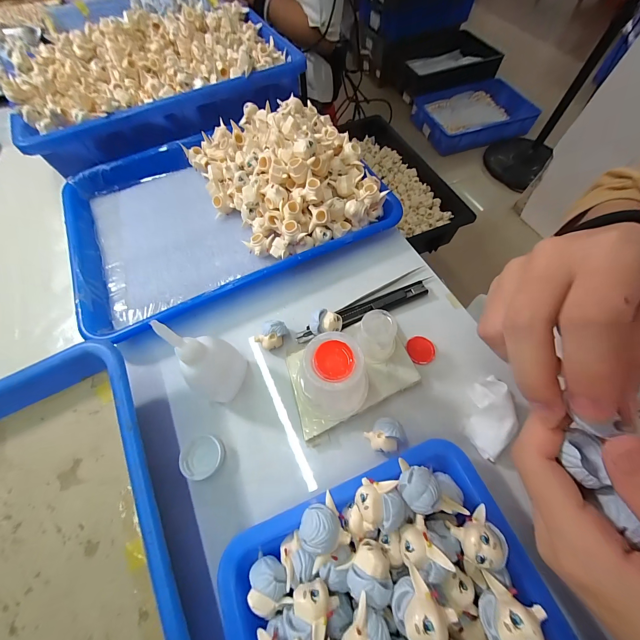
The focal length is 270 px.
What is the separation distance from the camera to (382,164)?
733mm

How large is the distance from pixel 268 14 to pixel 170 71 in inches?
20.66

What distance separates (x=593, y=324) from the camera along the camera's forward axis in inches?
3.87

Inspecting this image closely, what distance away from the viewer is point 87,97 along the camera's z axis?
33.5 cm

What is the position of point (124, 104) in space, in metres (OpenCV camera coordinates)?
(-0.244, -0.269, 0.340)

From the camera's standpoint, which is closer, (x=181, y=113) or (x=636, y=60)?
(x=181, y=113)

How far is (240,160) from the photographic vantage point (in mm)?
315

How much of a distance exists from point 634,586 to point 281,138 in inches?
15.22

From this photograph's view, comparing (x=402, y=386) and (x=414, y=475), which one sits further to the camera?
(x=402, y=386)

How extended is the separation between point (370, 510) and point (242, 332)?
18.0cm

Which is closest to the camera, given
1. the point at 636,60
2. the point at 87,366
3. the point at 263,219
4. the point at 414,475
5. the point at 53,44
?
the point at 414,475

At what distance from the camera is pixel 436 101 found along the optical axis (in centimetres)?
162.8

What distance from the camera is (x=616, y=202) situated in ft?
0.79

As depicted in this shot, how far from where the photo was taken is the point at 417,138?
163.0 centimetres

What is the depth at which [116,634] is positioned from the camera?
0.16 metres

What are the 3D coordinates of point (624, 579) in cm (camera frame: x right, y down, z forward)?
(10.8, 9.2, 9.6)

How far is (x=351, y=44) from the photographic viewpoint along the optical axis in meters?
1.81

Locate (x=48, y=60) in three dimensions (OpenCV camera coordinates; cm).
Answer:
(-35.6, -34.1, 35.6)

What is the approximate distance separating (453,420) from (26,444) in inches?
12.75

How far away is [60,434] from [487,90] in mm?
2378

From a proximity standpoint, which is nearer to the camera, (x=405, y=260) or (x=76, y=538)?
(x=76, y=538)

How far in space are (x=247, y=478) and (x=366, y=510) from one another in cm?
9.6

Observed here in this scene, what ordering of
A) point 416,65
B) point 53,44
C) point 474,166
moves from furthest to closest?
point 416,65
point 474,166
point 53,44
